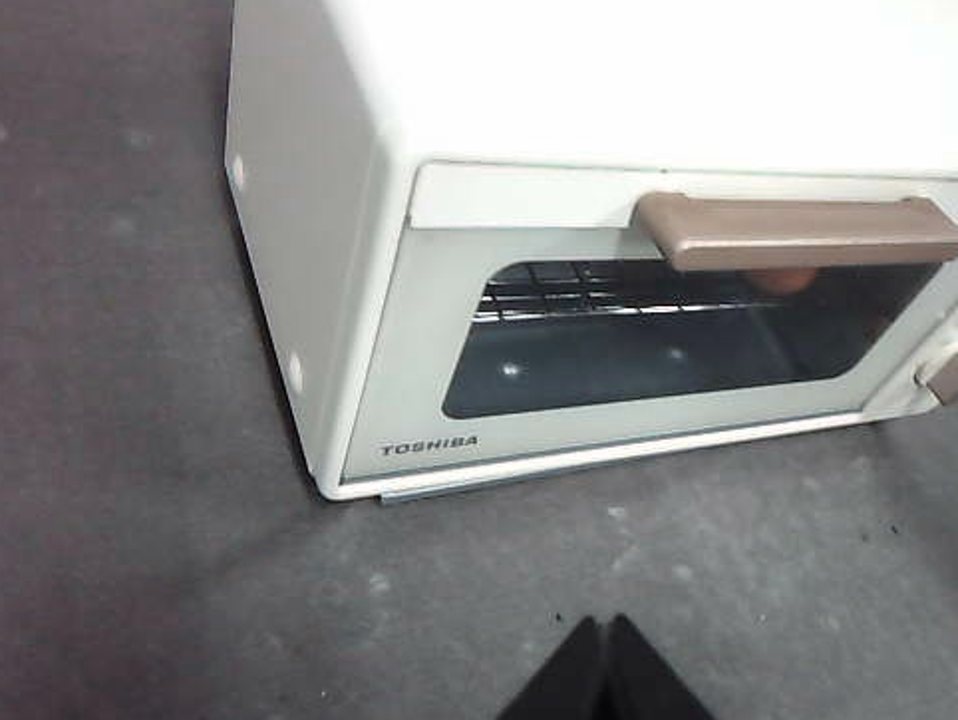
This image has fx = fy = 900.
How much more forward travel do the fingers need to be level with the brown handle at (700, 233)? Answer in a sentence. Counting only the direction the gripper points, the brown handle at (700, 233) is ahead of the jaw tips by 18.2 centimeters.
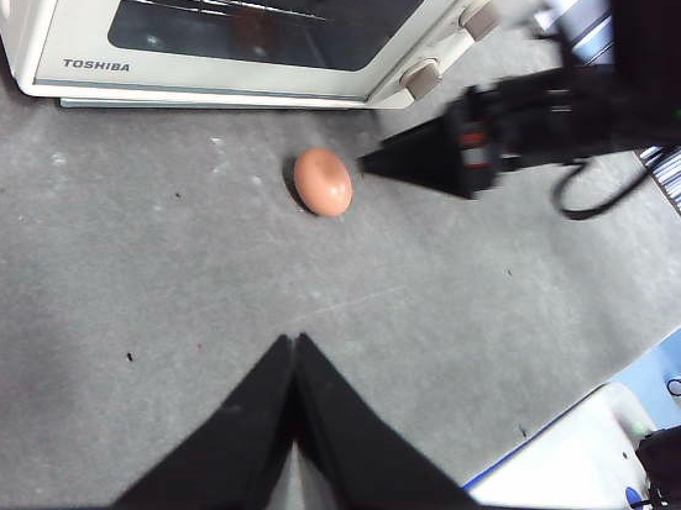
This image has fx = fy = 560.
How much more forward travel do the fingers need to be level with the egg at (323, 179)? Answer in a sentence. Counting only the direction the gripper points, the egg at (323, 179) is ahead of the jaw tips by 33.2 centimeters.
